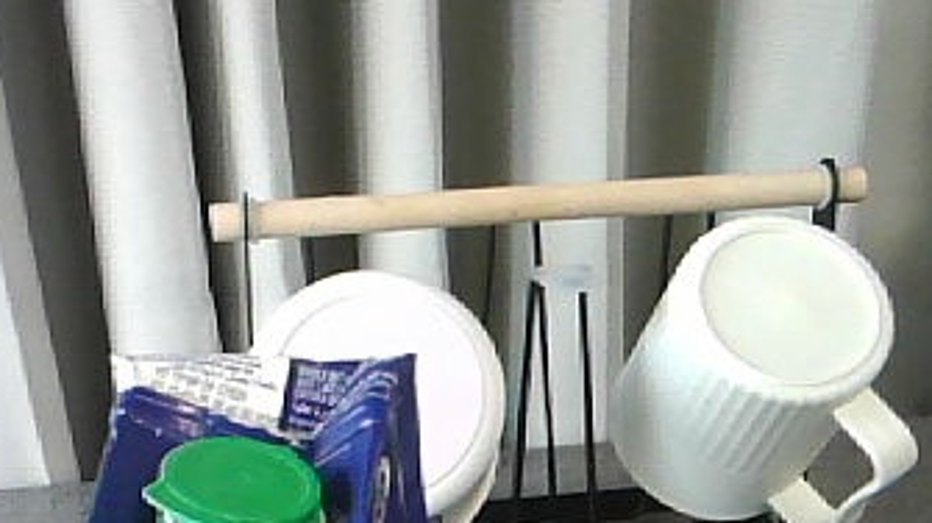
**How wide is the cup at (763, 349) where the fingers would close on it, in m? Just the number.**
0.098

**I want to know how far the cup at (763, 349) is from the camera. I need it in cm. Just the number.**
44.8

